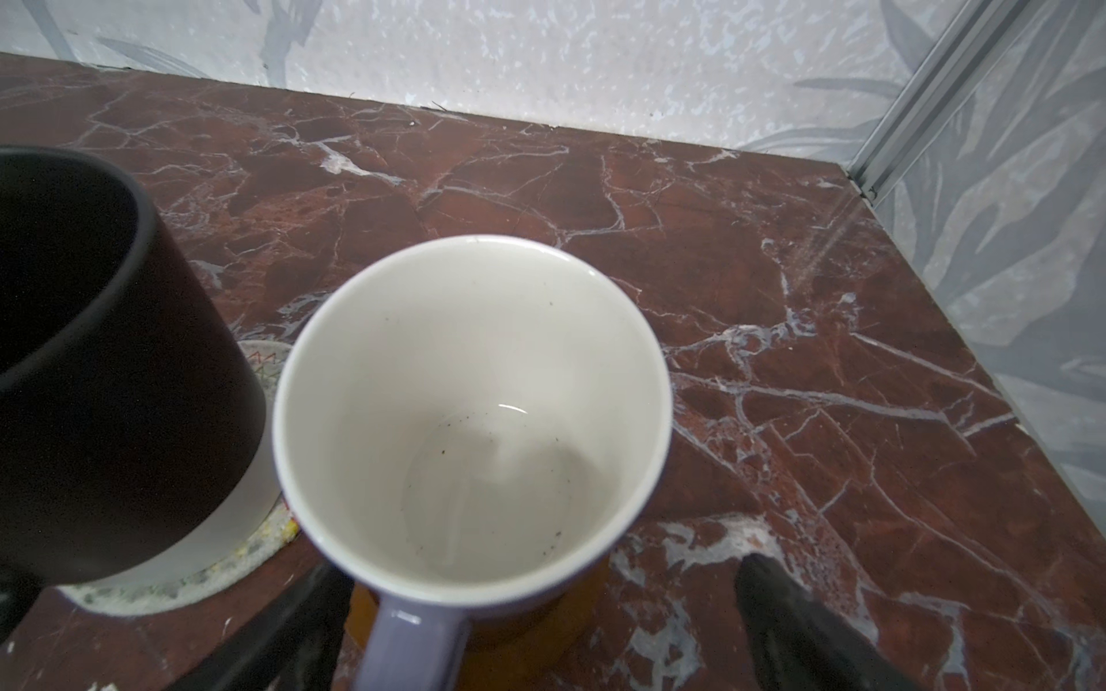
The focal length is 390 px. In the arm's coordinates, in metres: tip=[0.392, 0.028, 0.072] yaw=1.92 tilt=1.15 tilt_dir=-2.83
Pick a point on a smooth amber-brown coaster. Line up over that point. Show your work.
Smooth amber-brown coaster: at (516, 646)
Spot straight below the gripper: (522, 605)
Gap right in the picture ≈ -0.002 m
Gap up in the picture ≈ -0.011 m
Picture right, in the arm's axes = (cos(yaw), sin(yaw)) = (cos(1.92), sin(1.92)) = (-0.342, 0.940)
Picture up, in the arm's axes = (-sin(yaw), cos(yaw)) = (-0.940, -0.342)
Move = gap right · picture right + gap up · picture up = -0.002 · (-0.342, 0.940) + (-0.011) · (-0.940, -0.342) = (0.011, 0.002) m
New position = tip + move = (0.392, 0.028) + (0.011, 0.002) = (0.403, 0.030) m
Distance to move = √(0.011² + 0.002²) = 0.011 m
Already lined up (within 0.02 m)? 0.011 < 0.02, so yes
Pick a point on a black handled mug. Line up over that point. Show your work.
Black handled mug: at (132, 399)
Spot straight below the gripper: (522, 605)
Gap right in the picture ≈ -0.088 m
Gap up in the picture ≈ 0.025 m
Picture right, in the arm's axes = (cos(yaw), sin(yaw)) = (cos(1.92), sin(1.92)) = (-0.342, 0.940)
Picture up, in the arm's axes = (-sin(yaw), cos(yaw)) = (-0.940, -0.342)
Move = gap right · picture right + gap up · picture up = -0.088 · (-0.342, 0.940) + 0.025 · (-0.940, -0.342) = (0.007, -0.091) m
New position = tip + move = (0.392, 0.028) + (0.007, -0.091) = (0.399, -0.063) m
Distance to move = √(0.007² + (-0.091)²) = 0.091 m
Already lined up (within 0.02 m)? 0.091 ≥ 0.02, so no
